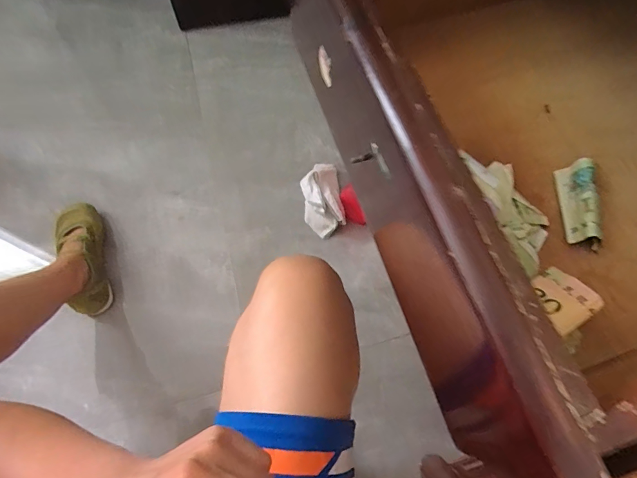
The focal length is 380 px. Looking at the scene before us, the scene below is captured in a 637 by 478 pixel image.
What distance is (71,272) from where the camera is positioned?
0.731 m

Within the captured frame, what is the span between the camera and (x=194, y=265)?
0.843m

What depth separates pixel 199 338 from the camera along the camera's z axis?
0.778 metres

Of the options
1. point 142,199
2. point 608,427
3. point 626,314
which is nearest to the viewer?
point 608,427

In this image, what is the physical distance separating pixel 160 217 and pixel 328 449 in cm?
67.5

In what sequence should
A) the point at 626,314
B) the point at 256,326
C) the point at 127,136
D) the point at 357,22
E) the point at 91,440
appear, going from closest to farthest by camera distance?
1. the point at 357,22
2. the point at 626,314
3. the point at 91,440
4. the point at 256,326
5. the point at 127,136

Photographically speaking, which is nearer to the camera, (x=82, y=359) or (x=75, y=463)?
(x=75, y=463)

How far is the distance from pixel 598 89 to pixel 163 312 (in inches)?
30.25

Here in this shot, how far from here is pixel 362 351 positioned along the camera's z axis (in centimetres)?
77.0

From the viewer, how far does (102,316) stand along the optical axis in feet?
2.564

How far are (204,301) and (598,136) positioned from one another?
70.5 centimetres

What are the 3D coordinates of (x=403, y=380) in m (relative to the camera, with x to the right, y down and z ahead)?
(0.165, 0.273, 0.720)

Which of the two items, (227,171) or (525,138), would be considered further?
(227,171)

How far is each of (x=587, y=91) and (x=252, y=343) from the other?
414mm

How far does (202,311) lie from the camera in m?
0.785

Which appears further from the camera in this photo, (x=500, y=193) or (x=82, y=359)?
(x=82, y=359)

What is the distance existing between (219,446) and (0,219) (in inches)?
38.78

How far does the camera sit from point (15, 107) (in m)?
1.006

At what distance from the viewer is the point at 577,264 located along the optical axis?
262 millimetres

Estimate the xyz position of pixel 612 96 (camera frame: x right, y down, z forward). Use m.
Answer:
(0.263, -0.128, 0.324)

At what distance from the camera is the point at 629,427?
0.415ft

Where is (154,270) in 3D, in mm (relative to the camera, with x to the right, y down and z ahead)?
(-364, 70, 860)

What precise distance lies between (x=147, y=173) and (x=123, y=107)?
334 millimetres
